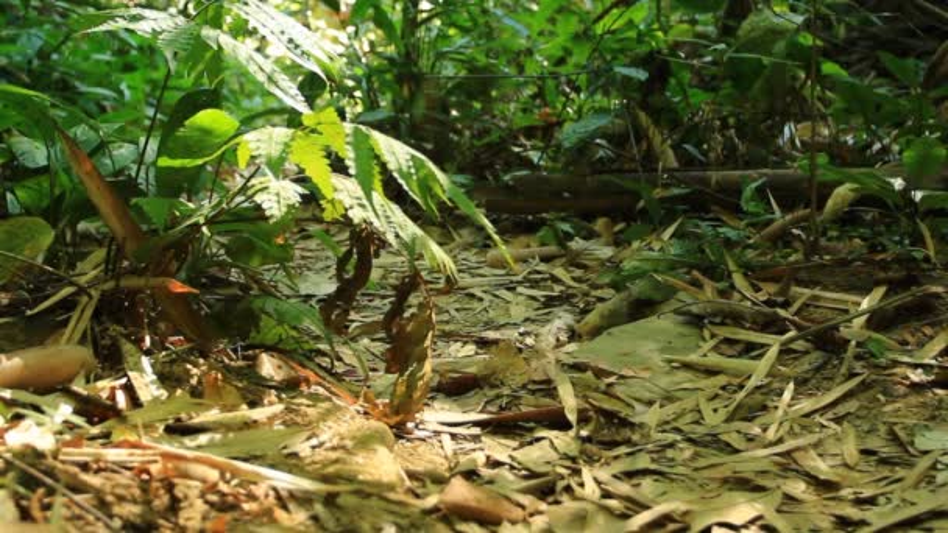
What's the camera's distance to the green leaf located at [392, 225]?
5.9 feet
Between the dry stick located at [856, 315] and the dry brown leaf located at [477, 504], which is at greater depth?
The dry stick
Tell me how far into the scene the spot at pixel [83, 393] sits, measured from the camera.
5.9 feet
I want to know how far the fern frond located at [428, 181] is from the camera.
6.0 feet
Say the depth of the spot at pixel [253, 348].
6.9 feet
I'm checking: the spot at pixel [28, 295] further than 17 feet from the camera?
No
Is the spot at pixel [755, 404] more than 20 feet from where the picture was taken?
No
